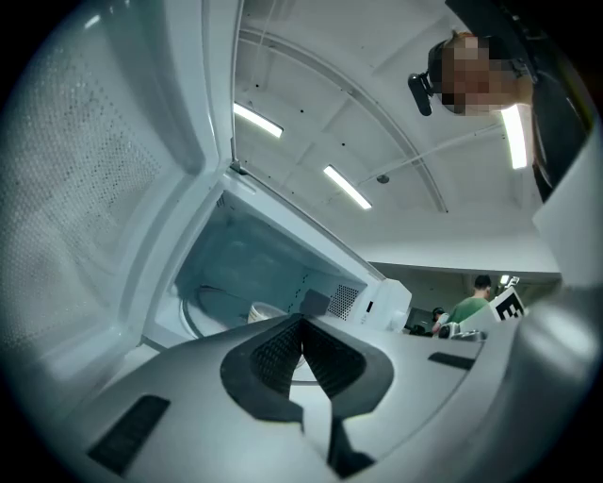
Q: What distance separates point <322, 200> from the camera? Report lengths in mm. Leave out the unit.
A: 4714
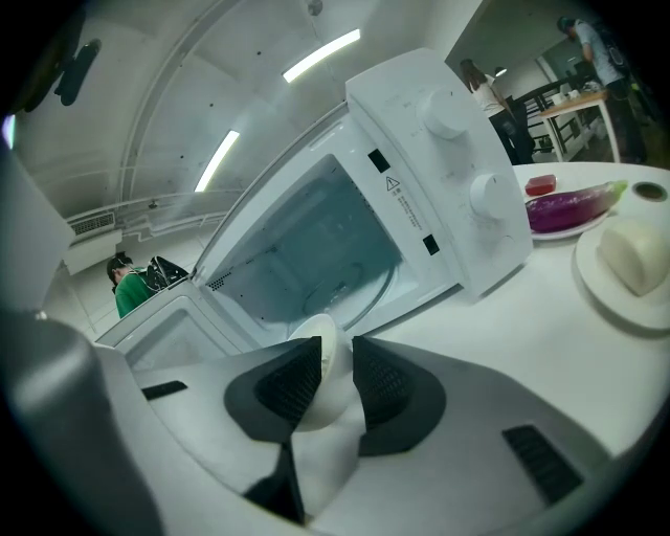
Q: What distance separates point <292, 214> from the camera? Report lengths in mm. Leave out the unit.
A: 365
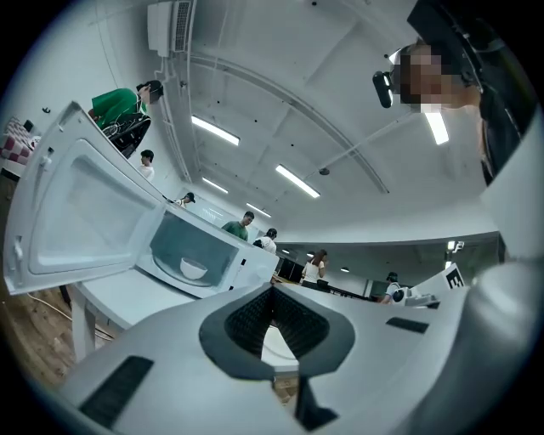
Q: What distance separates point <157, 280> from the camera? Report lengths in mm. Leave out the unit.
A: 309
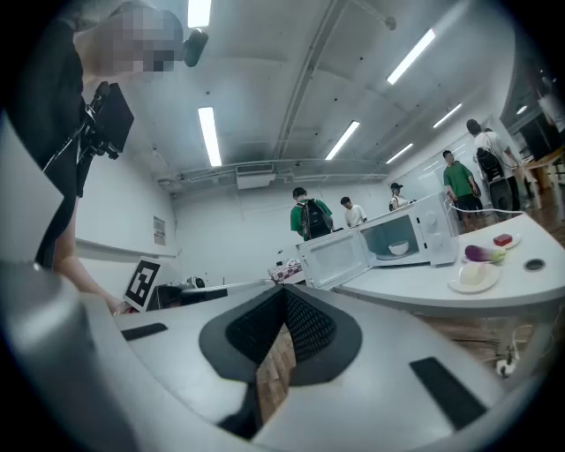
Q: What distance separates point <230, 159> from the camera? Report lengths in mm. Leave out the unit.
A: 2977
